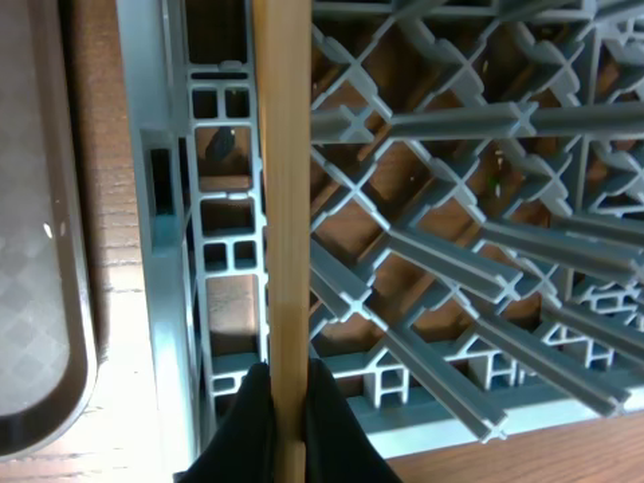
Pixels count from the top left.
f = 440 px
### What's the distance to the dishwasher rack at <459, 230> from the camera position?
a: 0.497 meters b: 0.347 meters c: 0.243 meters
c

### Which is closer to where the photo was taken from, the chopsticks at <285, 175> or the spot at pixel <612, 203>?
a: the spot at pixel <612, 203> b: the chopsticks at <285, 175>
b

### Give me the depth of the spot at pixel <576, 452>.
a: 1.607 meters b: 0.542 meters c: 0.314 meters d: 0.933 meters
c

